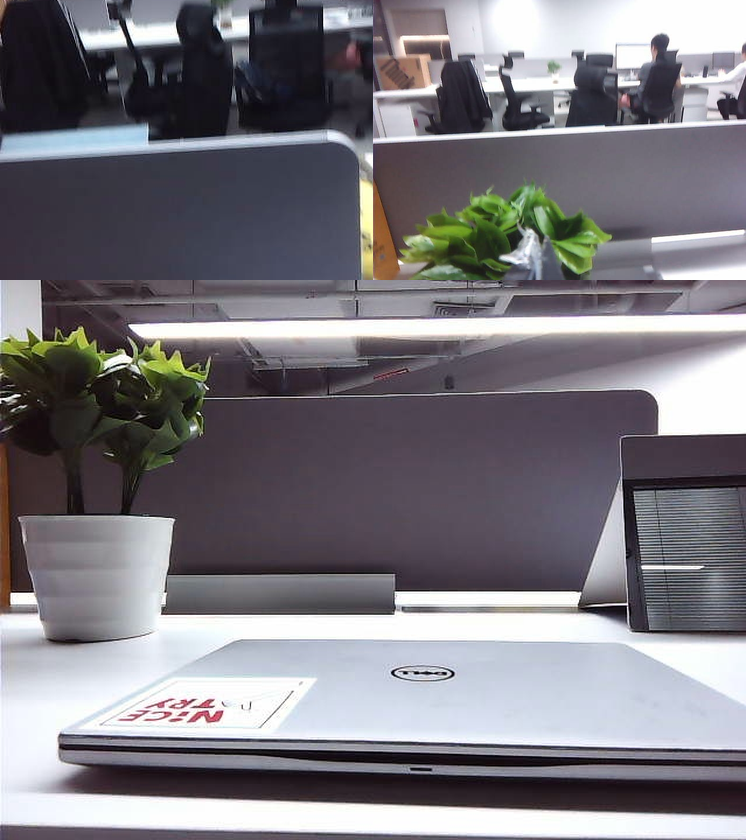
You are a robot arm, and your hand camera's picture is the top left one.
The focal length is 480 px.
Please determine how far apart the spot at (x=34, y=94) and the divider @ (x=131, y=247) are. -> Approx. 2.69 m.
Does the divider @ (x=131, y=247) fall at a range of less than 1.3 m from the camera? -> Yes.
Tell me the distance from the camera to the spot at (x=245, y=45). -> Approx. 3.56 m.
Report the depth value at the spot at (x=157, y=70). -> Approx. 3.53 m.
